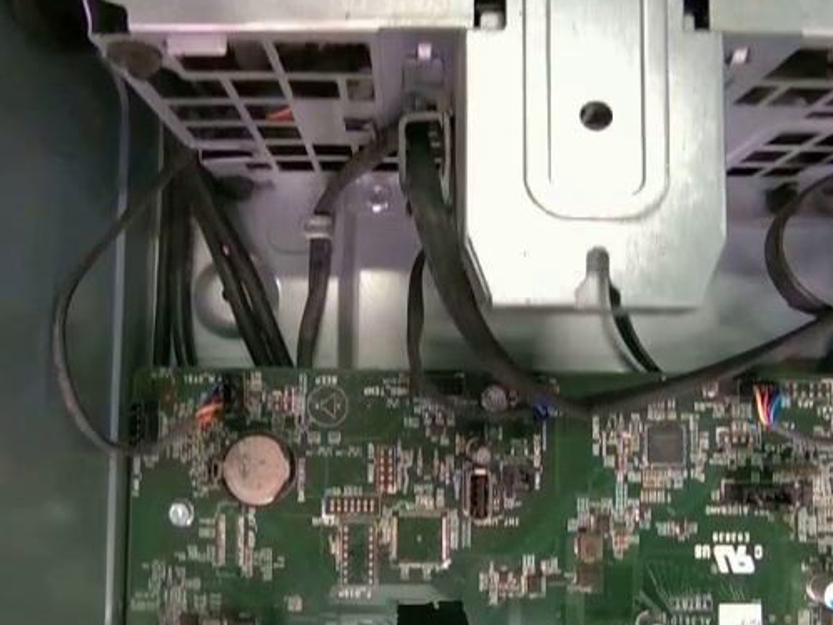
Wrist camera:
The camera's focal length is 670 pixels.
Question: the depth at the round coin battery?
Answer: 0.195 m

Question: Looking at the picture, what's the actual width of the round coin battery?
Answer: 0.022 m

Question: Not the pixel distance, the real one: how far is the silver metal cage seen at [596, 136] from the green circuit board seen at [650, 518]?
Answer: 0.124 m

